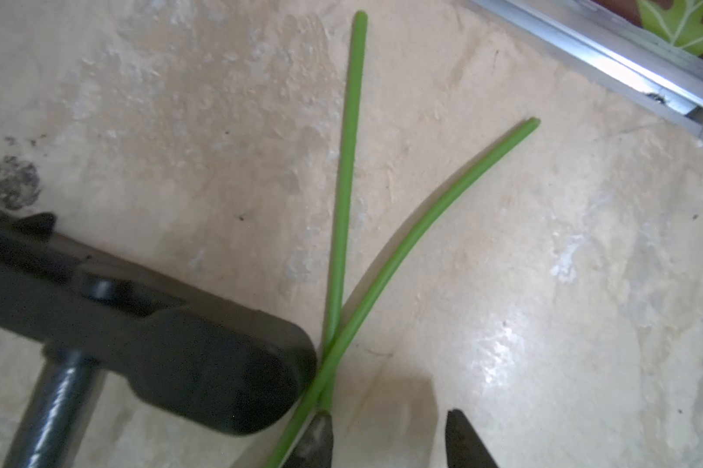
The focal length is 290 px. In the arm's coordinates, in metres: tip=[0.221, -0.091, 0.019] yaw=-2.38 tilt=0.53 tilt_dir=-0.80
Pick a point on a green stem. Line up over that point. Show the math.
Green stem: at (334, 352)
Going straight down, the gripper lands at: (388, 411)
Offset right in the picture ≈ -0.019 m
Offset up in the picture ≈ 0.021 m
Picture right, in the arm's axes = (cos(yaw), sin(yaw)) = (cos(-2.38), sin(-2.38)) = (-0.724, -0.690)
Picture up, in the arm's axes = (-sin(yaw), cos(yaw)) = (0.690, -0.724)
Move = offset right * picture right + offset up * picture up = -0.019 * (-0.724, -0.690) + 0.021 * (0.690, -0.724) = (0.028, -0.002) m
Goal = tip + move = (0.221, -0.091) + (0.028, -0.002) = (0.249, -0.093) m
Length of the move = sqrt(0.028^2 + (-0.002)^2) = 0.028 m
Lined up before moving (within 0.02 m)? 0.028 >= 0.02, so no
